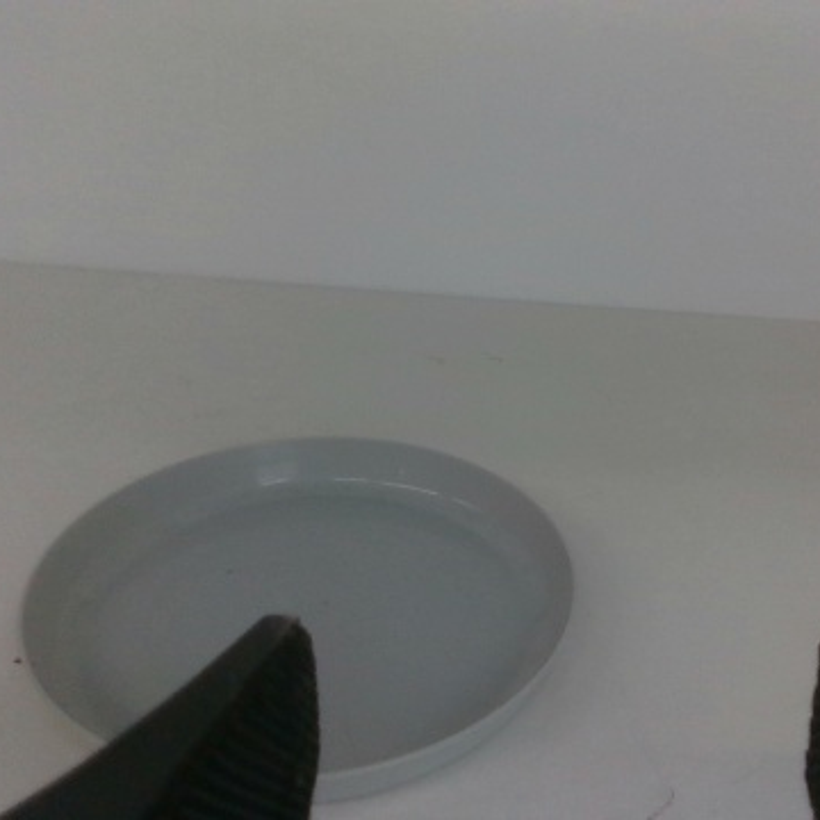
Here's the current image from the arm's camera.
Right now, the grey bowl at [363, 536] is 31.1 cm from the gripper tips.
